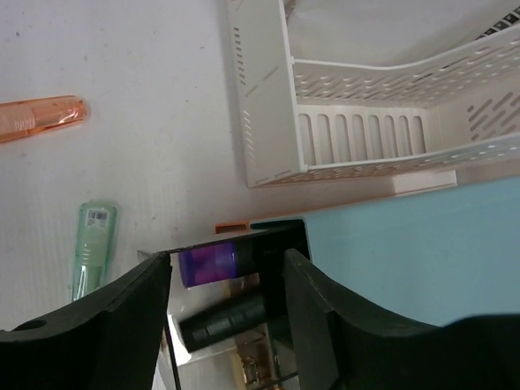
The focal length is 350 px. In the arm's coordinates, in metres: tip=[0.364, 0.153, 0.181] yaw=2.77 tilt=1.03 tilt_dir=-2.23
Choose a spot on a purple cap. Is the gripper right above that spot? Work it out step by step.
Purple cap: pixel (222, 268)
Spot straight below the gripper: (153, 254)
Gap right in the image ≈ 0.016 m
Gap up in the image ≈ -0.007 m
Image right, in the arm's axes = (cos(yaw), sin(yaw)) = (cos(2.77), sin(2.77)) = (-0.932, 0.363)
Image up, in the arm's axes = (-sin(yaw), cos(yaw)) = (-0.363, -0.932)
Move = gap right × image right + gap up × image up = 0.016 × (-0.932, 0.363) + (-0.007) × (-0.363, -0.932) = (-0.012, 0.012) m
Target = tip + move = (0.364, 0.153) + (-0.012, 0.012) = (0.352, 0.165) m
Distance to move = √((-0.012)² + 0.012²) = 0.017 m
Lined up (within 0.02 m)? 0.017 < 0.02, so yes
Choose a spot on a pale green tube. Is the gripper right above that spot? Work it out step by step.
Pale green tube: pixel (97, 216)
Spot straight below the gripper: (153, 254)
Gap right in the image ≈ -0.046 m
Gap up in the image ≈ 0.029 m
Image right, in the arm's axes = (cos(yaw), sin(yaw)) = (cos(2.77), sin(2.77)) = (-0.932, 0.363)
Image up, in the arm's axes = (-sin(yaw), cos(yaw)) = (-0.363, -0.932)
Move = gap right × image right + gap up × image up = -0.046 × (-0.932, 0.363) + 0.029 × (-0.363, -0.932) = (0.032, -0.044) m
Target = tip + move = (0.364, 0.153) + (0.032, -0.044) = (0.396, 0.109) m
Distance to move = √(0.032² + (-0.044)²) = 0.054 m
Lined up (within 0.02 m)? 0.054 ≥ 0.02, so no
